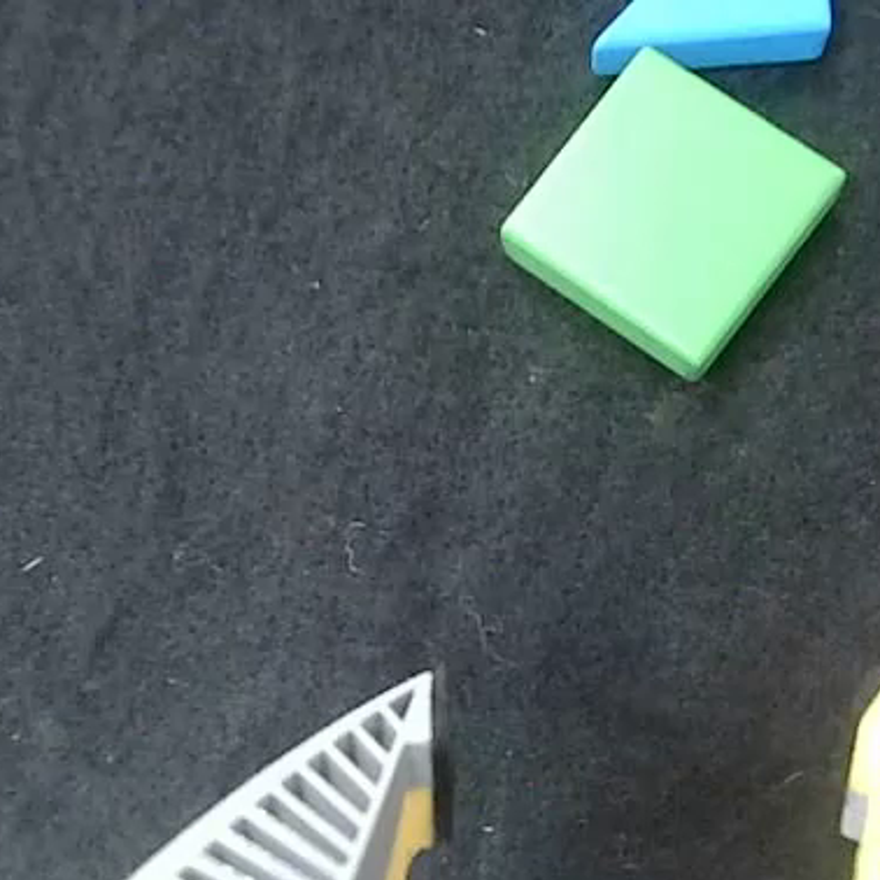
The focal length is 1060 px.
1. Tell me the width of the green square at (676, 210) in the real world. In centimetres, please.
3.6 centimetres
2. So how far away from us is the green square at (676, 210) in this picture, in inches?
5.9 inches
